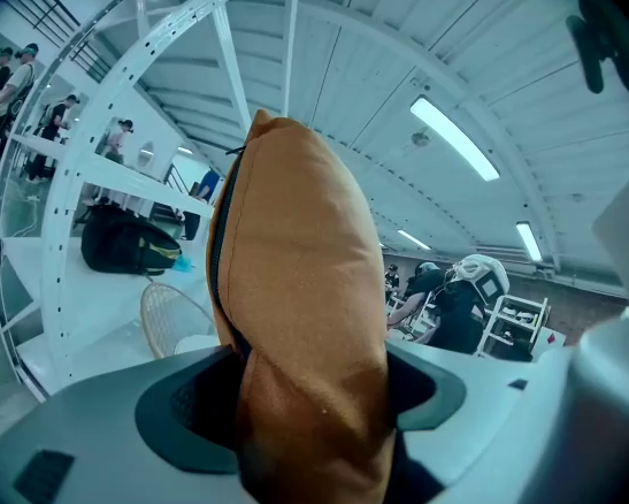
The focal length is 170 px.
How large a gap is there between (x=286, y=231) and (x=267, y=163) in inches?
1.76

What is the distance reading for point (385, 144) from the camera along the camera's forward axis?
89.12 inches

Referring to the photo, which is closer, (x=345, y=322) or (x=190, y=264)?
(x=345, y=322)

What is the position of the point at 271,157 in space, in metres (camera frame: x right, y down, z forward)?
(-0.024, -0.055, 0.092)

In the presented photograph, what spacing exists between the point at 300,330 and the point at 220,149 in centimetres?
135.2

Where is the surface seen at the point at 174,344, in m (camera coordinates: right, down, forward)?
(-0.557, 0.369, 0.519)

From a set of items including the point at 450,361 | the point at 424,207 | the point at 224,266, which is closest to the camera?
the point at 450,361

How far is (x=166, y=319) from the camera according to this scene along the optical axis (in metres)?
0.504

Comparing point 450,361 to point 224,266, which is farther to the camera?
point 224,266

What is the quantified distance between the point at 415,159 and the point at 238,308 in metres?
3.027

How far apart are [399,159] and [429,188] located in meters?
0.827

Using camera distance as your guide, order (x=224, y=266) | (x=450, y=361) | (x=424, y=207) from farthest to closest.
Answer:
(x=424, y=207) → (x=224, y=266) → (x=450, y=361)

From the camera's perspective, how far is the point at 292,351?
6.5 centimetres

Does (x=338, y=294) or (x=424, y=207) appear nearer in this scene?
(x=338, y=294)

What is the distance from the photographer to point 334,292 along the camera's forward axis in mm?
72

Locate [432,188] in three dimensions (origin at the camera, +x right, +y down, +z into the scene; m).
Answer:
(2.082, -1.127, 2.667)

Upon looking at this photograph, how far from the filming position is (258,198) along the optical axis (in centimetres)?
8.3

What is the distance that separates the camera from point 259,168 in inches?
3.52

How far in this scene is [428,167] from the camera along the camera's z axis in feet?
7.450

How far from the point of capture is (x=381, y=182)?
123.37 inches

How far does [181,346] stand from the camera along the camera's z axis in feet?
1.756

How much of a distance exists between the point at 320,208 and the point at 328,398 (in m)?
0.085

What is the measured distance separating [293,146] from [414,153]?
2.855 m
